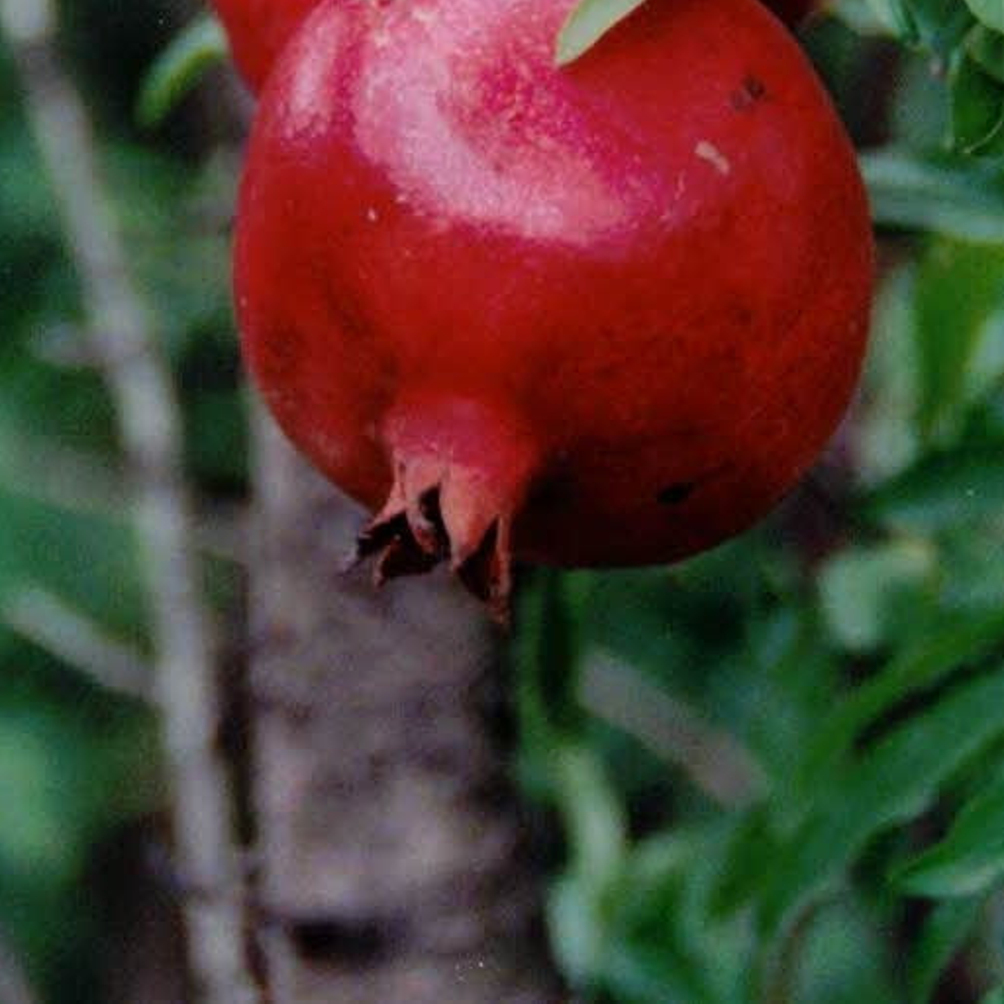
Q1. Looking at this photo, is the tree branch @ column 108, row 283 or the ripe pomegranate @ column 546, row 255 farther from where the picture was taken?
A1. the tree branch

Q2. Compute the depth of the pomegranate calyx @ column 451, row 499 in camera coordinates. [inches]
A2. 19.1 inches

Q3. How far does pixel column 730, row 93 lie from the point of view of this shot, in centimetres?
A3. 50.2 centimetres

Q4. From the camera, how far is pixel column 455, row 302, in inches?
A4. 19.2 inches

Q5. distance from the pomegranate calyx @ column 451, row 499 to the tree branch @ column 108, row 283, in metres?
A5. 0.306 metres

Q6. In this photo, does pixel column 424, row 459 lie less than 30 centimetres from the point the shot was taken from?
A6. nope

